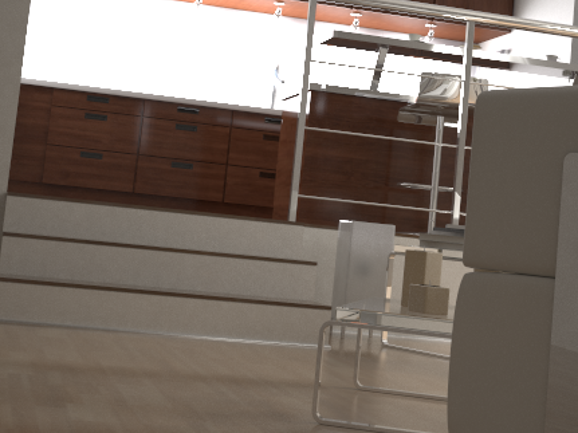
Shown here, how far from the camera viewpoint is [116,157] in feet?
25.8

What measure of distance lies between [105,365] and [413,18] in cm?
569

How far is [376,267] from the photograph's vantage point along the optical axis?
4874mm

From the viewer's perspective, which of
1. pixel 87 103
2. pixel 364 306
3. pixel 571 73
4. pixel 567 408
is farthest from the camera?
pixel 87 103

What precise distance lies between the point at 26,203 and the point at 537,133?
3.59 metres

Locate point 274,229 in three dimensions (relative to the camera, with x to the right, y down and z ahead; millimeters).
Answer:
(-61, 51, 4835)

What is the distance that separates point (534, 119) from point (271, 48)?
763 cm

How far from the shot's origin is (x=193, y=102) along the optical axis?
7.97m

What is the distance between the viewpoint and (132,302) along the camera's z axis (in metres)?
4.20

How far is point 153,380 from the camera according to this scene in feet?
9.82

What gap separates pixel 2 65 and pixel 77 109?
119 inches

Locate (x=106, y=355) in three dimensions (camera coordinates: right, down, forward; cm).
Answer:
(-52, 39, 341)

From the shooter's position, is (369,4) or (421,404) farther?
(369,4)

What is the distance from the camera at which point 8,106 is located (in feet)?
15.8

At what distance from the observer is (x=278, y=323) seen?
14.2 feet

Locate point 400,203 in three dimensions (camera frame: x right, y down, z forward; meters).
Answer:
(0.62, -0.08, 6.59)

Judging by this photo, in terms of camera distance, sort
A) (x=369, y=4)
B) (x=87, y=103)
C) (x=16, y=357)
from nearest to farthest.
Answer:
(x=16, y=357) → (x=369, y=4) → (x=87, y=103)

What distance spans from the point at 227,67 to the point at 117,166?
4.35ft

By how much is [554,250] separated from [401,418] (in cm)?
161

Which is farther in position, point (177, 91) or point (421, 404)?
point (177, 91)

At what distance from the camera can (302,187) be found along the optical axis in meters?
6.45

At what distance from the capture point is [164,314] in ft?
13.9

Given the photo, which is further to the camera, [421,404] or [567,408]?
[421,404]
